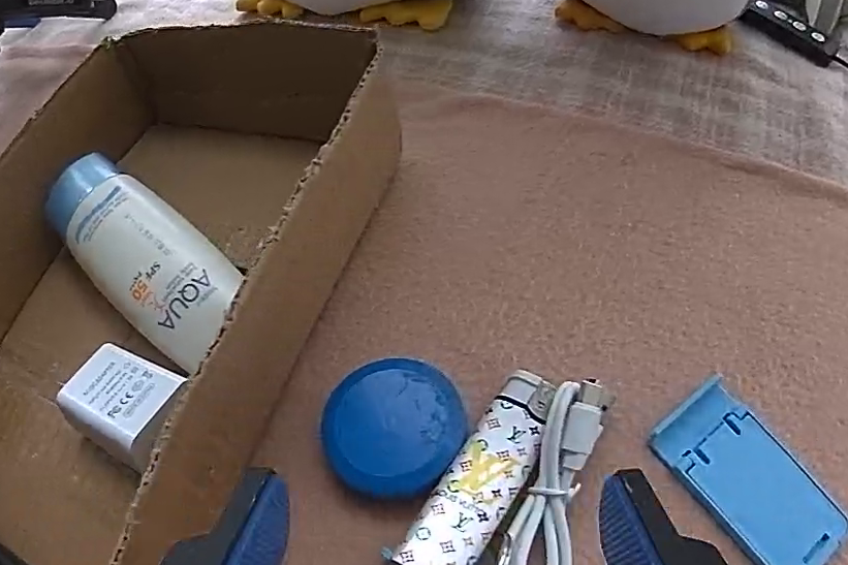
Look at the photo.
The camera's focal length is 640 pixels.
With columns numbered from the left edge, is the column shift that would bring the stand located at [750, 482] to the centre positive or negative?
negative
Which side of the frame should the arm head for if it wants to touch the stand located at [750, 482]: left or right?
right
